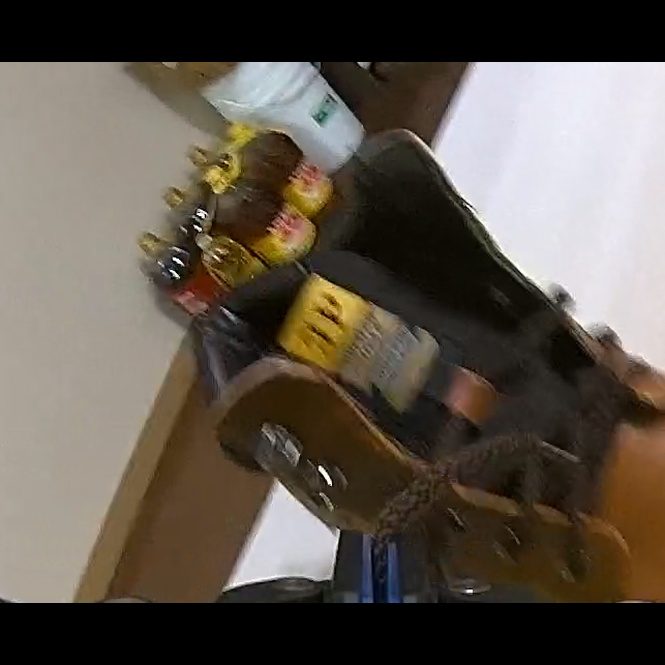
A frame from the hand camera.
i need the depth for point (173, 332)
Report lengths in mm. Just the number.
1974
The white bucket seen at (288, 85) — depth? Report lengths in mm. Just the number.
1996
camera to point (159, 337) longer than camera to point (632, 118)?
yep
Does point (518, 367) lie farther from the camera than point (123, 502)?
nope
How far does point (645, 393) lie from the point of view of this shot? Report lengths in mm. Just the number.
229
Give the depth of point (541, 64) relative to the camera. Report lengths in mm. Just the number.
580
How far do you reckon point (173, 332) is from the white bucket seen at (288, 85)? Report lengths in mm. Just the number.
729
